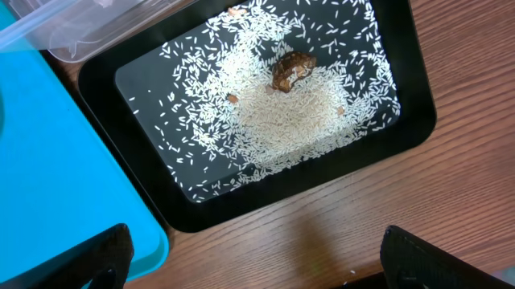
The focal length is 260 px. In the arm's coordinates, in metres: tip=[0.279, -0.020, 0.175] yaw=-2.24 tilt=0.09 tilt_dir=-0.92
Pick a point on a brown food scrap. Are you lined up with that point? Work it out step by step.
Brown food scrap: pixel (294, 67)
Where the gripper would land: (252, 117)
Error right in the image ≈ 0.036 m
Error up in the image ≈ 0.050 m
Image right, in the arm's axes = (cos(yaw), sin(yaw)) = (cos(-2.24), sin(-2.24)) = (-0.620, -0.784)
Image up, in the arm's axes = (-sin(yaw), cos(yaw)) = (0.784, -0.620)
Move = error right · image right + error up · image up = 0.036 · (-0.620, -0.784) + 0.050 · (0.784, -0.620) = (0.017, -0.059) m
Goal = tip + move = (0.279, -0.020) + (0.017, -0.059) = (0.296, -0.079) m
Distance to move = √(0.017² + (-0.059)²) = 0.061 m
Lined up (within 0.02 m)? 0.061 ≥ 0.02, so no
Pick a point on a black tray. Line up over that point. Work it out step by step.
Black tray: pixel (188, 216)
Where the gripper would land: (252, 117)
Error right in the image ≈ -0.070 m
Error up in the image ≈ -0.108 m
Image right, in the arm's axes = (cos(yaw), sin(yaw)) = (cos(-2.24), sin(-2.24)) = (-0.620, -0.784)
Image up, in the arm's axes = (-sin(yaw), cos(yaw)) = (0.784, -0.620)
Move = error right · image right + error up · image up = -0.070 · (-0.620, -0.784) + (-0.108) · (0.784, -0.620) = (-0.041, 0.122) m
Goal = tip + move = (0.279, -0.020) + (-0.041, 0.122) = (0.238, 0.102) m
Distance to move = √((-0.041)² + 0.122²) = 0.129 m
Already lined up (within 0.02 m)? 0.129 ≥ 0.02, so no
